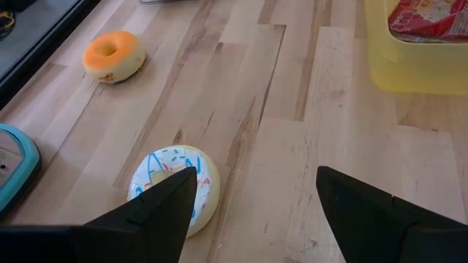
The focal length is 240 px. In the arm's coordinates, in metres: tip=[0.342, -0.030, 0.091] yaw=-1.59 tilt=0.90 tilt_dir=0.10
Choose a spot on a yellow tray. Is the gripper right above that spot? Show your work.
Yellow tray: pixel (417, 69)
Where the gripper would land: (266, 220)
Gap right in the picture ≈ 0.144 m
Gap up in the picture ≈ 0.118 m
Picture right, in the arm's axes = (cos(yaw), sin(yaw)) = (cos(-1.59), sin(-1.59)) = (-0.019, -1.000)
Picture up, in the arm's axes = (-sin(yaw), cos(yaw)) = (1.000, -0.019)
Move = gap right * picture right + gap up * picture up = 0.144 * (-0.019, -1.000) + 0.118 * (1.000, -0.019) = (0.115, -0.146) m
Target = tip + move = (0.342, -0.030) + (0.115, -0.146) = (0.457, -0.176) m
Distance to move = sqrt(0.115^2 + (-0.146)^2) = 0.186 m
Lined up (within 0.02 m)? 0.186 >= 0.02, so no
